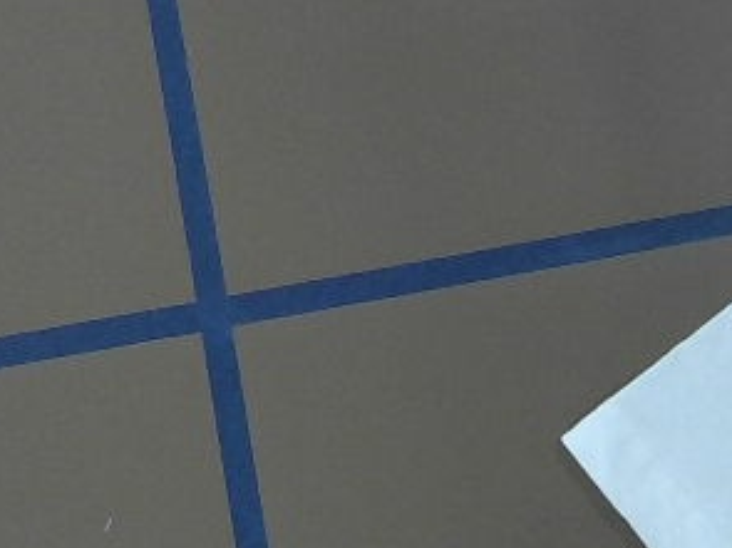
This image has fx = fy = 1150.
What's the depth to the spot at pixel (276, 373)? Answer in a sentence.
The camera's distance to the spot at pixel (276, 373) comes out to 36.9 cm.
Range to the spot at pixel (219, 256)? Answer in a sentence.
In camera coordinates, the spot at pixel (219, 256) has a depth of 37.4 cm.
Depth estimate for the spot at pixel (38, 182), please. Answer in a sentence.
The distance between the lens and the spot at pixel (38, 182) is 37.5 cm.
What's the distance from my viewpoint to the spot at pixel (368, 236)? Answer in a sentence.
Measured from the camera, the spot at pixel (368, 236) is 37.7 cm away.
